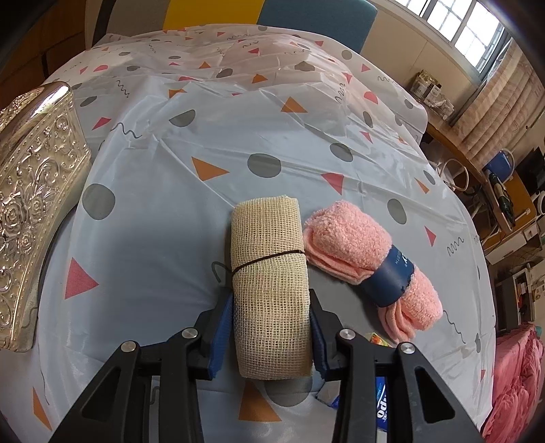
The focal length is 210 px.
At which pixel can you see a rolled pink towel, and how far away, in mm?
(360,245), 119 mm

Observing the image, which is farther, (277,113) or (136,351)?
(277,113)

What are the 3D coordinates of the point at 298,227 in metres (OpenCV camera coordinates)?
(0.018, -0.006, 0.123)

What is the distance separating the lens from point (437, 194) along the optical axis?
254 millimetres

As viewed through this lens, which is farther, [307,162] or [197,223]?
[307,162]

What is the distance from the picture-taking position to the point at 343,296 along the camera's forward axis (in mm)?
142

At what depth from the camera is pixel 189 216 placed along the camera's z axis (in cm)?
14.3

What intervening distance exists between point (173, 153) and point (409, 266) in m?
0.212

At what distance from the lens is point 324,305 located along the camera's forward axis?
0.444 feet

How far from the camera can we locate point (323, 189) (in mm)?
184

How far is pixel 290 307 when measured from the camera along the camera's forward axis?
0.329ft

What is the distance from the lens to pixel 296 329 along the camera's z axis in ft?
0.315

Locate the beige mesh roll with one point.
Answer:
[268,283]

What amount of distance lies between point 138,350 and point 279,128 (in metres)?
0.229

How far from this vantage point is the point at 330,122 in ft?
0.756

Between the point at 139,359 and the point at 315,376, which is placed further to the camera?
the point at 315,376

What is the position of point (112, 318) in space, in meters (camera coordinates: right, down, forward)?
(-0.097, 0.050, 0.097)

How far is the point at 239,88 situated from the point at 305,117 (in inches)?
4.44

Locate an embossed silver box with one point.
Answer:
(30, 190)

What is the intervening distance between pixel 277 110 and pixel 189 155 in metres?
0.116
